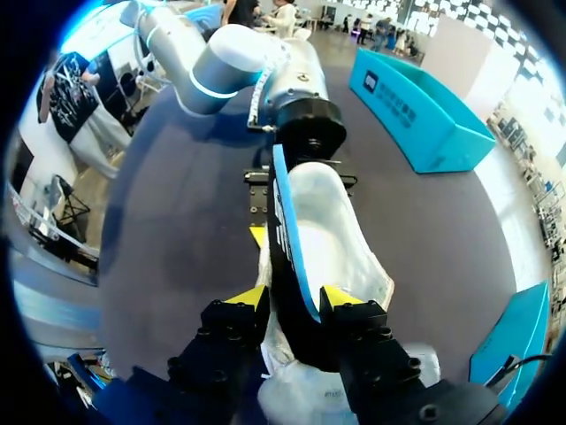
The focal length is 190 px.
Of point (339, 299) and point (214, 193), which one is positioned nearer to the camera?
point (339, 299)

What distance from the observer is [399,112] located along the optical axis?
0.306 metres

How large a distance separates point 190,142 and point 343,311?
37.7cm

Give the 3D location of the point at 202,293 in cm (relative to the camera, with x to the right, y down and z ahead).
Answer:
(-11.6, 9.5, 19.9)

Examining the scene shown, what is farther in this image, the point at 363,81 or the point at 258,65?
the point at 363,81

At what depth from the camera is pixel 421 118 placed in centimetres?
25.5

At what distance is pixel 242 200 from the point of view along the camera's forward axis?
259mm

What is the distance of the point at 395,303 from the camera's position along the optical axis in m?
0.209

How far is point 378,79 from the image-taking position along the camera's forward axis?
32.3 cm

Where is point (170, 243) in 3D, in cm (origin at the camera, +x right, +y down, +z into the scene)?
(-17.9, 3.7, 22.1)

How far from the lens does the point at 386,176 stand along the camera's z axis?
30.1 centimetres

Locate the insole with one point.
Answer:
[287, 222]

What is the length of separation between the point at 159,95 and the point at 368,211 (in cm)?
74.7

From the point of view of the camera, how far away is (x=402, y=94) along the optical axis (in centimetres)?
27.5

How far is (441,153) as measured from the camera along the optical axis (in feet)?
0.842

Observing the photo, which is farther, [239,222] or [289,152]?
[239,222]

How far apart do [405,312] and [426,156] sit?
10.85 inches
